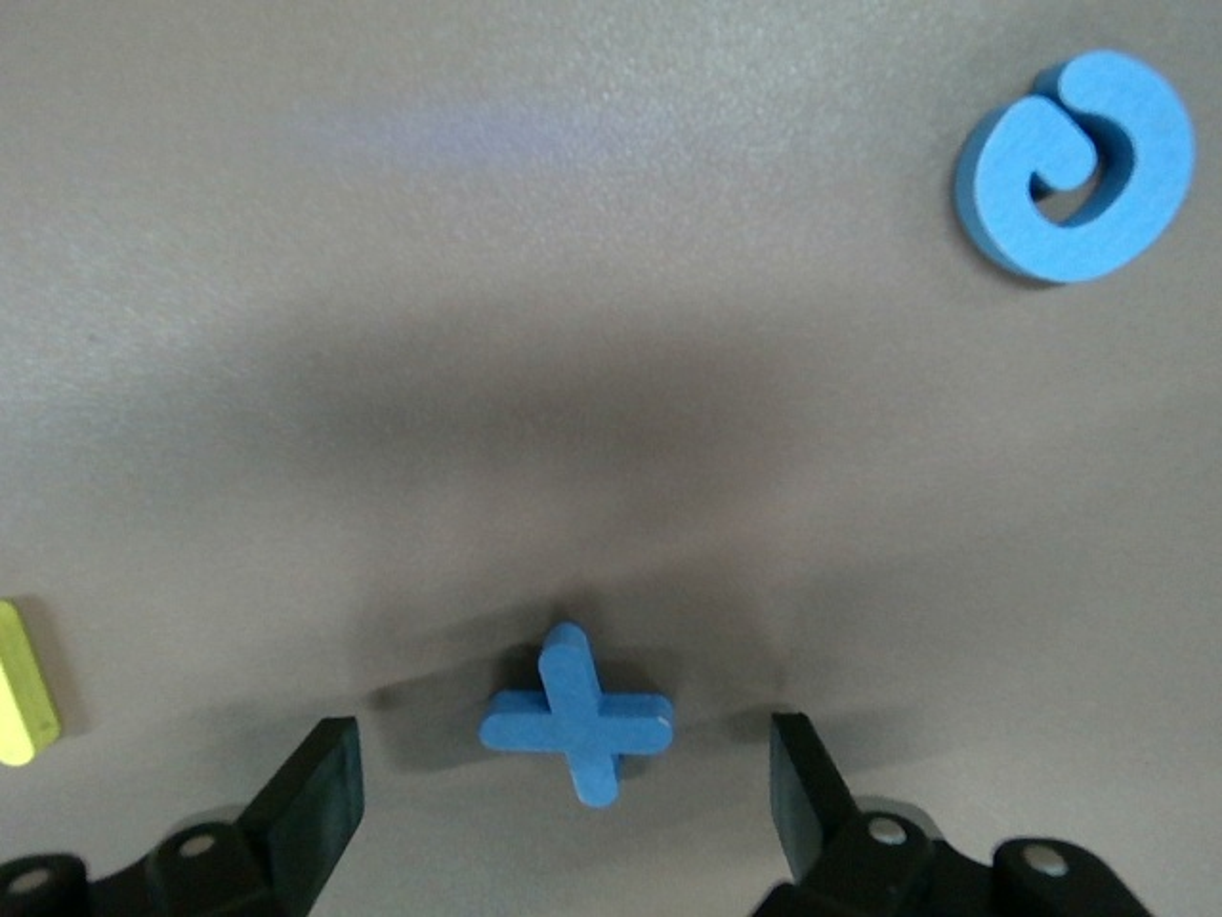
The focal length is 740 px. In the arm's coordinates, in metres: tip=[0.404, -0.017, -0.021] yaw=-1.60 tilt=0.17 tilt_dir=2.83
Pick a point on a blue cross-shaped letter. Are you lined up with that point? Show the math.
Blue cross-shaped letter: at (583, 725)
Spot straight below the gripper: (566, 730)
Gap right in the picture ≈ 0.006 m
Gap up in the picture ≈ 0.015 m
Picture right, in the arm's axes = (cos(yaw), sin(yaw)) = (cos(-1.60), sin(-1.60)) = (-0.029, -1.000)
Picture up, in the arm's axes = (-sin(yaw), cos(yaw)) = (1.000, -0.029)
Move = gap right × picture right + gap up × picture up = 0.006 × (-0.029, -1.000) + 0.015 × (1.000, -0.029) = (0.015, -0.006) m
Goal = tip + move = (0.404, -0.017) + (0.015, -0.006) = (0.419, -0.023) m
Distance to move = √(0.015² + (-0.006)²) = 0.016 m
Lined up (within 0.02 m)? 0.016 < 0.02, so yes
